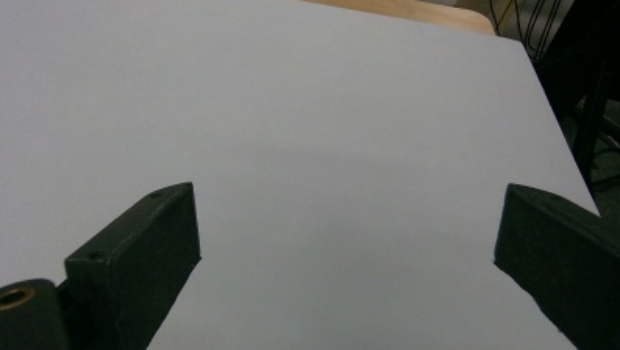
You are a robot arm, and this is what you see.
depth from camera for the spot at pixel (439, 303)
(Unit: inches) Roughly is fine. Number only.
6
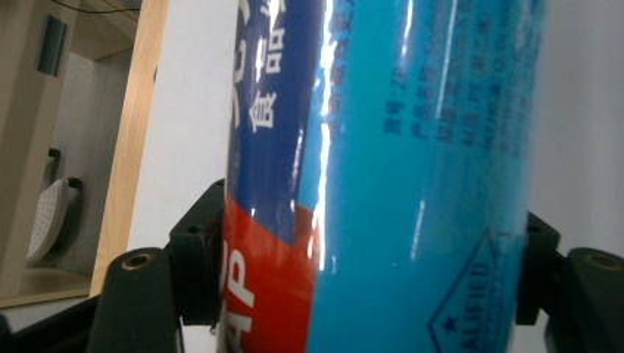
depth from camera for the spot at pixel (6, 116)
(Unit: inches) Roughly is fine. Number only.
40
